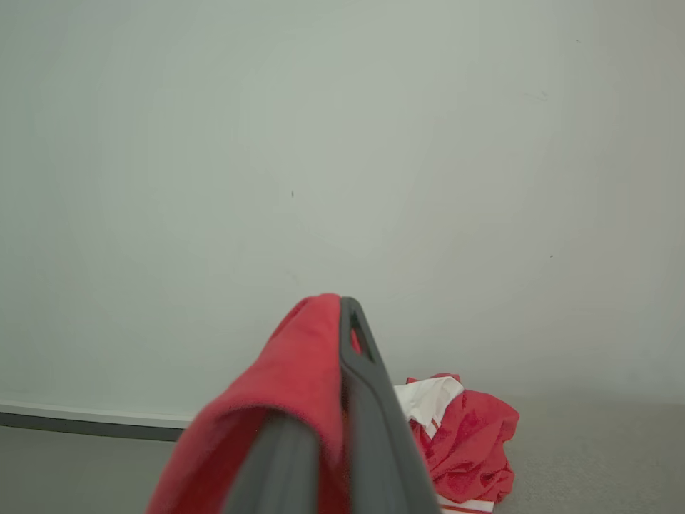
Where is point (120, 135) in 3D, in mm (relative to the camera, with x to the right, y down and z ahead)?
(-387, -211, 611)

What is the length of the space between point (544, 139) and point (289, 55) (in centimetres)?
47.5

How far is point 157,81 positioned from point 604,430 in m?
0.863

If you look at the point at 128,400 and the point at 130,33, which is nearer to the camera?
the point at 130,33

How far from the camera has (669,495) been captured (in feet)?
1.102

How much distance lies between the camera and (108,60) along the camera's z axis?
583 mm

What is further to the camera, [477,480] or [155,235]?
[155,235]

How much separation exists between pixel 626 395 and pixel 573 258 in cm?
40.6

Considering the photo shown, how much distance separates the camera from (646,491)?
340 millimetres

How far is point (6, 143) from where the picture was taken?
0.600m

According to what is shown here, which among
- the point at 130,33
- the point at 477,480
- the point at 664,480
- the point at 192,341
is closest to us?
the point at 477,480

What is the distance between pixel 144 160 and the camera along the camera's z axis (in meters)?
0.624

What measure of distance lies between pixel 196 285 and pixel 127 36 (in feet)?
1.419

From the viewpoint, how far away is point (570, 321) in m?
0.744

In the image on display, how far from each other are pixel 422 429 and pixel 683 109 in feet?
2.605

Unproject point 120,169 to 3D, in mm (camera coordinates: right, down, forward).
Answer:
(-395, -155, 624)

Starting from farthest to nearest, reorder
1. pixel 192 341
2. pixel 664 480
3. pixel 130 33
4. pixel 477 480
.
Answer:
pixel 192 341 → pixel 130 33 → pixel 664 480 → pixel 477 480

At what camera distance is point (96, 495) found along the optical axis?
61.9cm

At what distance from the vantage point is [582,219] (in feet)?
2.253

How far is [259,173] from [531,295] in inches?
23.68

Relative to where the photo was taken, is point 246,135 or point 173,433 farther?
point 173,433

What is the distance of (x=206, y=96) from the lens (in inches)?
23.85

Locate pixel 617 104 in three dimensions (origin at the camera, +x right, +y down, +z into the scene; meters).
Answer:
(0.500, -0.278, 0.636)
